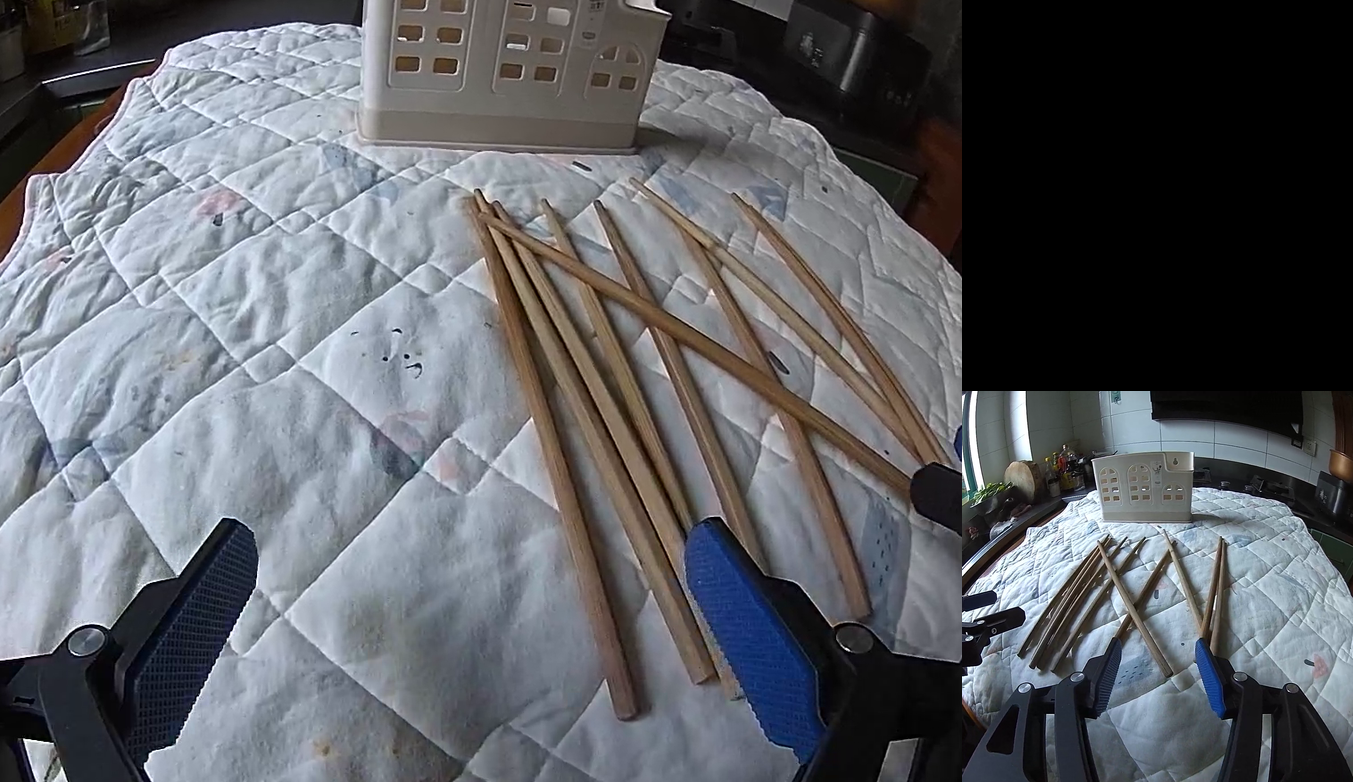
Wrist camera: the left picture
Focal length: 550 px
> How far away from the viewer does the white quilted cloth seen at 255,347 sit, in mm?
About 191mm
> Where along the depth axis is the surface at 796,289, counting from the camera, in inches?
About 10.7in
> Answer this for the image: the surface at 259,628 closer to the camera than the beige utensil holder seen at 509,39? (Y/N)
Y
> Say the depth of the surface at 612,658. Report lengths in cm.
About 13.2cm
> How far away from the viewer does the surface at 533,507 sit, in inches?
About 6.4in
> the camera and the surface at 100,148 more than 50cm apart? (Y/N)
N
